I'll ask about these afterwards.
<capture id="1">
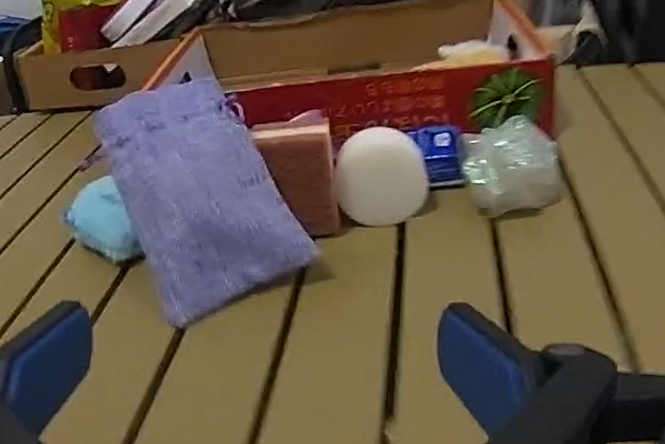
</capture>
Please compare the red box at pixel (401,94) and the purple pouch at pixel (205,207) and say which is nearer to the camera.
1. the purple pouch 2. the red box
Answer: 1. the purple pouch
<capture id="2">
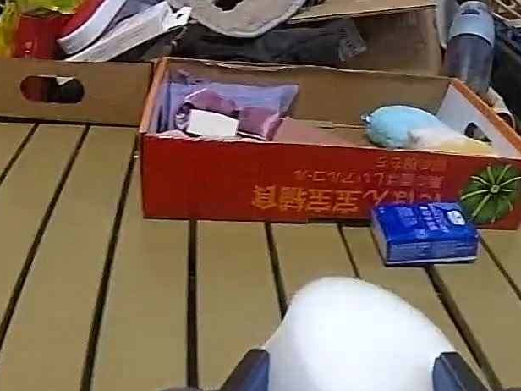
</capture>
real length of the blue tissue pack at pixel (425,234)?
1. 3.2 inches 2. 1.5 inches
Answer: 1. 3.2 inches
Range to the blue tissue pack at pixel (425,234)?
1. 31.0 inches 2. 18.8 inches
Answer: 2. 18.8 inches
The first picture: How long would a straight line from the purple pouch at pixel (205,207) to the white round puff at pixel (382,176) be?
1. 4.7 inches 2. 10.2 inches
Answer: 1. 4.7 inches
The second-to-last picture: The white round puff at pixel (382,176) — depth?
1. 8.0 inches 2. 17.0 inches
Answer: 2. 17.0 inches
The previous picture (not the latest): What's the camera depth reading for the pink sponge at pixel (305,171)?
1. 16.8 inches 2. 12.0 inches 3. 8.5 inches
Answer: 1. 16.8 inches
